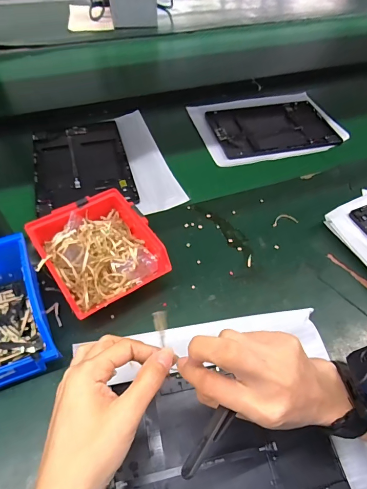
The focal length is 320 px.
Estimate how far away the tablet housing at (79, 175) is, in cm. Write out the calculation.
Edge pixels: (34, 183), (130, 169)
Physical span ≈ 16.9 cm
Span in the image = √((130 - 34)² + (183 - 169)²) = 97 px
Depth = focal length · physical span / span in the image = 320 · 16.9 / 97 = 55.8 cm
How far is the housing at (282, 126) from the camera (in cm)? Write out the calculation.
Edge pixels: (205, 113), (343, 140)
Physical span ≈ 28.3 cm
Span in the image = √((343 - 205)² + (140 - 113)²) = 141 px
Depth = focal length · physical span / span in the image = 320 · 28.3 / 141 = 64.2 cm
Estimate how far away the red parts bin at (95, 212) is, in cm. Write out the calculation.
Edge pixels: (50, 273), (147, 220)
Physical span ≈ 13.6 cm
Span in the image = √((147 - 50)² + (273 - 220)²) = 111 px
Depth = focal length · physical span / span in the image = 320 · 13.6 / 111 = 39.2 cm
